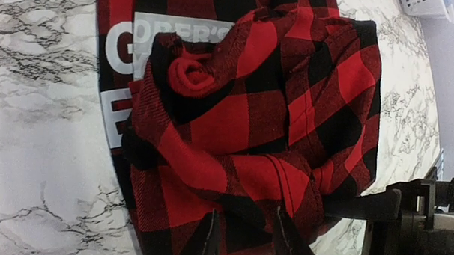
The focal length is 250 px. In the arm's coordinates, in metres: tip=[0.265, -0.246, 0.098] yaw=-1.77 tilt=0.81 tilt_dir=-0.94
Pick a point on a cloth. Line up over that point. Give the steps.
Cloth: at (250, 124)
Spot straight below the gripper: (189, 191)
Error right in the picture: about 0.044 m
Error up in the picture: about 0.040 m
Picture right, in the arm's axes = (cos(yaw), sin(yaw)) = (cos(-1.77), sin(-1.77)) = (-0.198, -0.980)
Picture up, in the arm's axes = (-sin(yaw), cos(yaw)) = (0.980, -0.198)
Move = error right * picture right + error up * picture up = 0.044 * (-0.198, -0.980) + 0.040 * (0.980, -0.198) = (0.030, -0.051) m
Target = tip + move = (0.265, -0.246) + (0.030, -0.051) = (0.295, -0.297) m
Length of the move = sqrt(0.030^2 + (-0.051)^2) = 0.059 m
Lined up before moving (within 0.02 m)? 0.059 >= 0.02, so no
